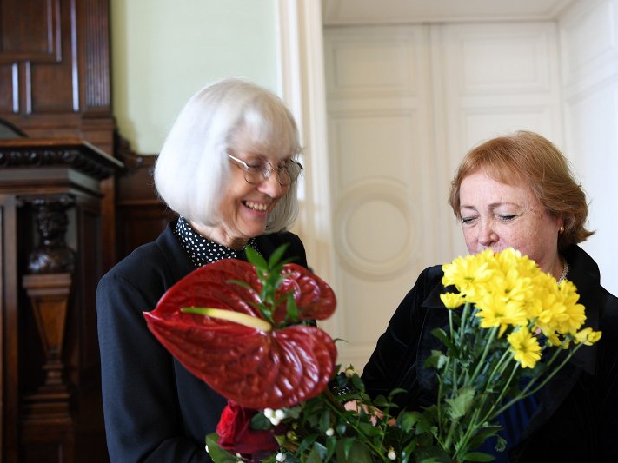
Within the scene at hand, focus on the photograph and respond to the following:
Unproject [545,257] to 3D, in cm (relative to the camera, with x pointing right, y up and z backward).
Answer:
(48, -5, -137)

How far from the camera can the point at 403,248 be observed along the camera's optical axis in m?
3.70

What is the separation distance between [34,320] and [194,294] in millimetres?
1786

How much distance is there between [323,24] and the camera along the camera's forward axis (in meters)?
3.65

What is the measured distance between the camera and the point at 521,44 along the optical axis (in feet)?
12.3

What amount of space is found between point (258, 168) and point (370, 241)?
2.70 meters

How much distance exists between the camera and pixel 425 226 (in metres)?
3.70

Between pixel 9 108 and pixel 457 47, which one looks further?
pixel 457 47

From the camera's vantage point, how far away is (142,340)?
38.7 inches

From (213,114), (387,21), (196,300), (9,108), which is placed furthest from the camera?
(387,21)

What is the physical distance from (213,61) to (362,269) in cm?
137

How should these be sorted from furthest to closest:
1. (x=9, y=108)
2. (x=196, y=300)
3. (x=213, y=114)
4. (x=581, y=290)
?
(x=9, y=108) > (x=581, y=290) > (x=213, y=114) > (x=196, y=300)

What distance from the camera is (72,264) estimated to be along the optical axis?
2.24 meters

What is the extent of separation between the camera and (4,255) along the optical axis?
7.16 ft

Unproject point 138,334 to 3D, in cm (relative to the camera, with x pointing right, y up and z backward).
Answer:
(-25, -15, -98)

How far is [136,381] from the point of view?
0.96 meters

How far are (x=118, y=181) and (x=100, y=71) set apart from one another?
1.64 feet

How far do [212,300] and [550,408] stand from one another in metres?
0.69

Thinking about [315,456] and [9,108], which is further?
[9,108]

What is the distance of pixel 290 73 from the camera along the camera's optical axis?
3074 millimetres

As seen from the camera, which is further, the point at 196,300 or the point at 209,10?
the point at 209,10

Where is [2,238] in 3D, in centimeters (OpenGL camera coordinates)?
(-100, -2, -220)

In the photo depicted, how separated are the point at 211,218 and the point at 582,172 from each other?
122 inches
